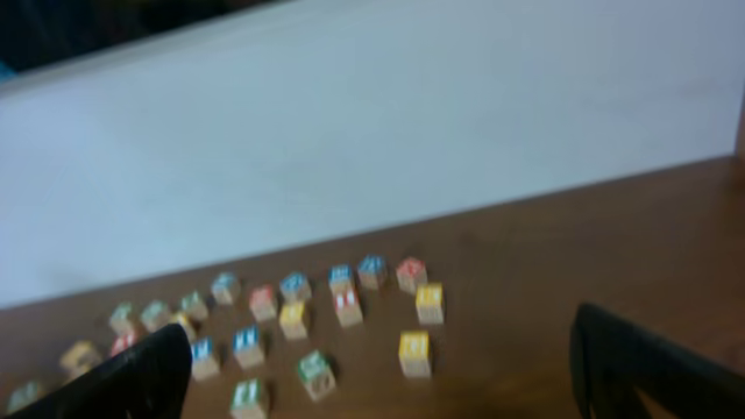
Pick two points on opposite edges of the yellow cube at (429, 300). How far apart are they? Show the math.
True span ≈ 4.6 cm
Edges: (429, 284), (429, 322)
Span in pixels = 322 - 284 = 38 px
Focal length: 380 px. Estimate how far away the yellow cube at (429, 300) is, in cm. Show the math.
Distance from the camera = focal length × true span / span in pixels = 380 × 4.6 / 38 = 46.0 cm
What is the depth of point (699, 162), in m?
0.63
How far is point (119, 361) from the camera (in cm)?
7.4
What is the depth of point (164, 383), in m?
0.08
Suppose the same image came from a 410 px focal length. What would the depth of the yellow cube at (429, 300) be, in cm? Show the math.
Distance from the camera = focal length × true span / span in pixels = 410 × 4.6 / 38 = 49.6 cm
